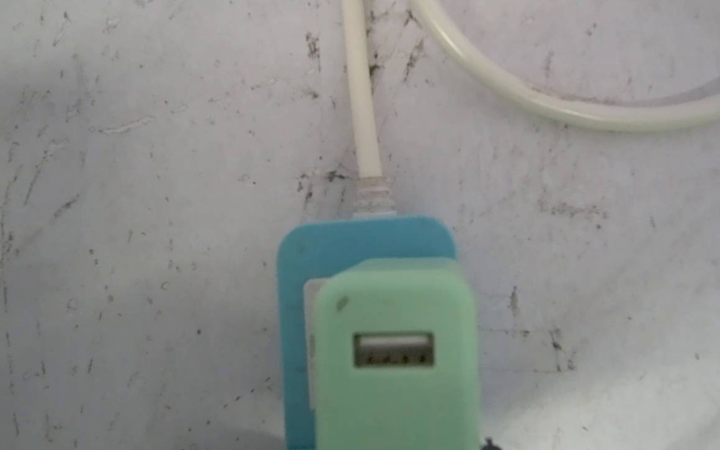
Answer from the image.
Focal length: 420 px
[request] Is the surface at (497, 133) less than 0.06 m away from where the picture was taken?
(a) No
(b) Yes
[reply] a
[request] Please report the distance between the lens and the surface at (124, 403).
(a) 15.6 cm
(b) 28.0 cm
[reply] a
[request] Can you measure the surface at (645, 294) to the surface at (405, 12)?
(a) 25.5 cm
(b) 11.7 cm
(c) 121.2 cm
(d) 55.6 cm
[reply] b
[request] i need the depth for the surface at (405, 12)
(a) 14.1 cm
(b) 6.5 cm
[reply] a
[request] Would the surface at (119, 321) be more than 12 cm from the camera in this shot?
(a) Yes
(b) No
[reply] a
